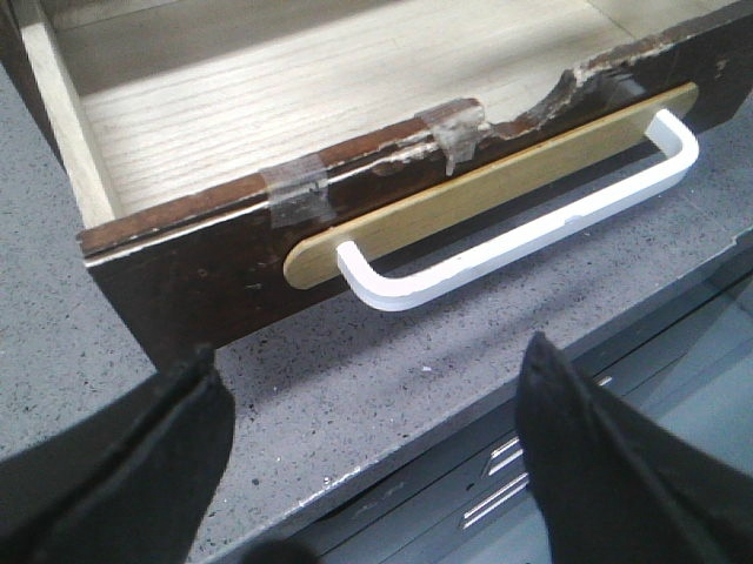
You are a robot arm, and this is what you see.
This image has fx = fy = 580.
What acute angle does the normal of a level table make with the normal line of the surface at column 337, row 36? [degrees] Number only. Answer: 1
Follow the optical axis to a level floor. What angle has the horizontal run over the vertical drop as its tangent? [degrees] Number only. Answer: 34
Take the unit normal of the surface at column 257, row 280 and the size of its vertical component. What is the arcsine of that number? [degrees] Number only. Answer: 3
